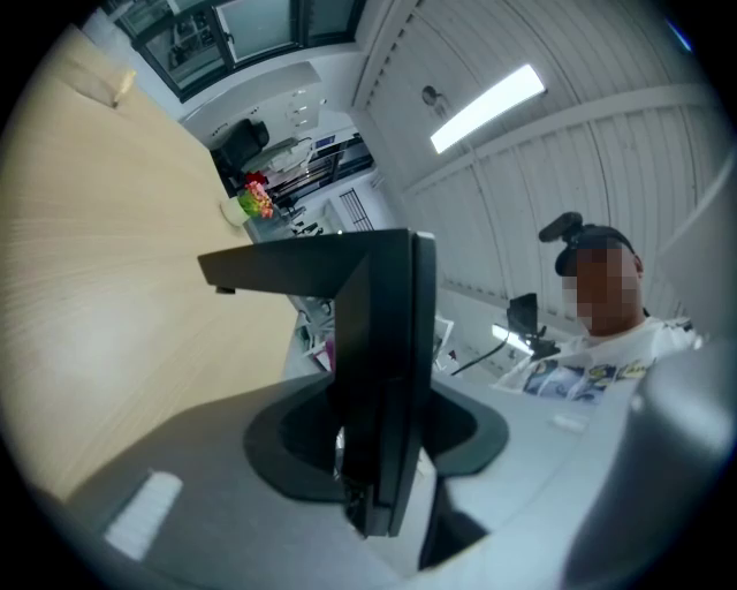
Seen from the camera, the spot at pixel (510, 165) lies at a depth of 1.101 metres.
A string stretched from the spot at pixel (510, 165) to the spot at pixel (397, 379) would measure 1.990 metres.
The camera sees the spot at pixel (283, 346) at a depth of 0.512 metres.
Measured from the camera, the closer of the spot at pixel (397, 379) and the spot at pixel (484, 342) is the spot at pixel (397, 379).
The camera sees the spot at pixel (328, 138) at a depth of 2.763 metres.
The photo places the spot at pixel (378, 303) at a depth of 0.062 metres.
